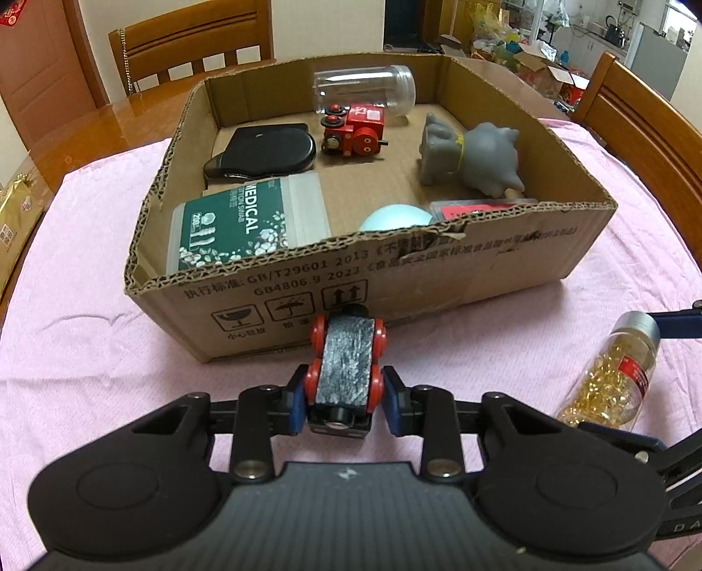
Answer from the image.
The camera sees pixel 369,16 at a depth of 1391 millimeters.
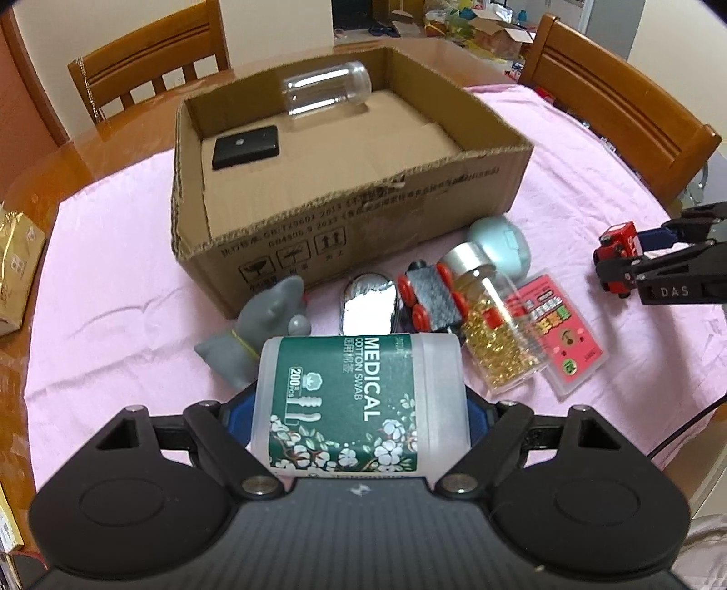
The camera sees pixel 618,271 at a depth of 203 millimeters.
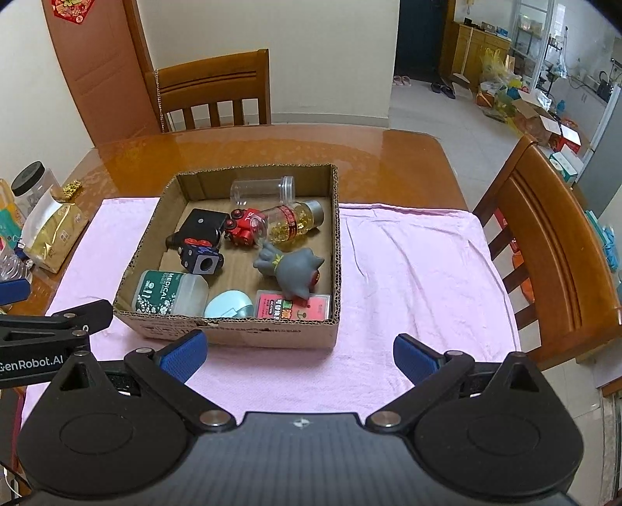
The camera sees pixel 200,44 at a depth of 1500 millimeters.
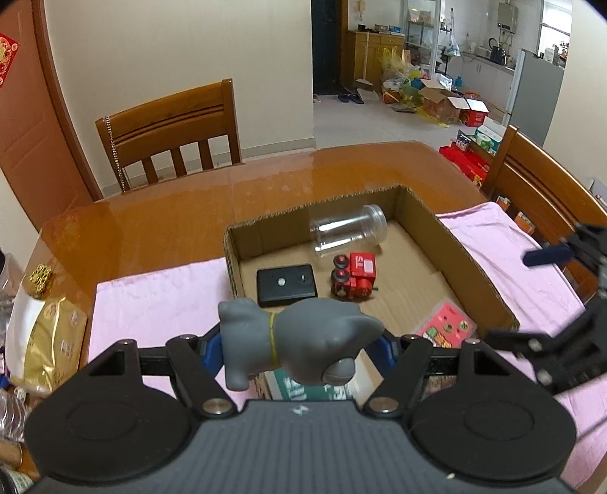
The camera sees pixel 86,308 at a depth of 326 millimeters.
